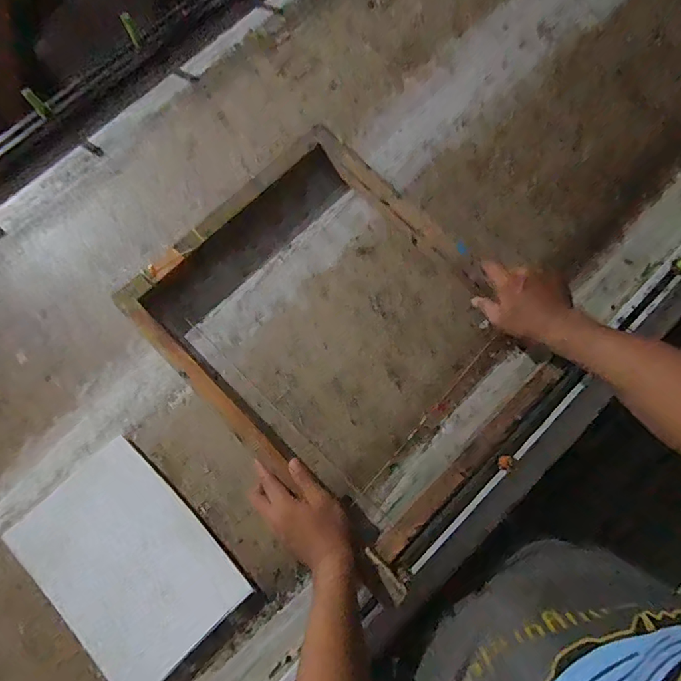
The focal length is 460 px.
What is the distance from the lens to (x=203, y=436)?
2.115ft

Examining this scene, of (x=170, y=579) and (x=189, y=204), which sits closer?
(x=170, y=579)

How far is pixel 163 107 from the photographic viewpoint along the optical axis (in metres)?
0.740

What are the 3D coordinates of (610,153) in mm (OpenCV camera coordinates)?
(431, -298, 732)

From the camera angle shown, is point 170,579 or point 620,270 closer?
point 170,579

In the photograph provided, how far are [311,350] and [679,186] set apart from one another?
59.4 centimetres

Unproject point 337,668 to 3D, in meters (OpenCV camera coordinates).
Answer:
(-0.003, 0.289, 0.403)

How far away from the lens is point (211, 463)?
634 millimetres

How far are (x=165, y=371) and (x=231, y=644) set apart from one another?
366 millimetres

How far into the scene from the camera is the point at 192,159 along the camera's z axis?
713 mm

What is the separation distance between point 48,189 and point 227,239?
29.6 centimetres

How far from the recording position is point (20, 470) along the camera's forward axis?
0.628 m

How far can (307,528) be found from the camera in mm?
517

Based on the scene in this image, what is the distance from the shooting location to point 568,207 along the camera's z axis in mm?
671

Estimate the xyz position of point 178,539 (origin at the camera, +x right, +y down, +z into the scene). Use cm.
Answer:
(-20.9, 25.7, 59.1)

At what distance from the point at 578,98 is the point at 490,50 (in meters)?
0.165

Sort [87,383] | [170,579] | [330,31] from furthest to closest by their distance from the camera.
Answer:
1. [330,31]
2. [87,383]
3. [170,579]

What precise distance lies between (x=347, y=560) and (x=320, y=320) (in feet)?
1.049

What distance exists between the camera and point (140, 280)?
0.628 m

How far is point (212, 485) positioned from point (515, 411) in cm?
41.4

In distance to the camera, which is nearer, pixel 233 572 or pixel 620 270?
pixel 233 572

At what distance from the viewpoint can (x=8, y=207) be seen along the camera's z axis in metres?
0.694

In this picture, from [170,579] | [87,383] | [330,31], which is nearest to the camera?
[170,579]
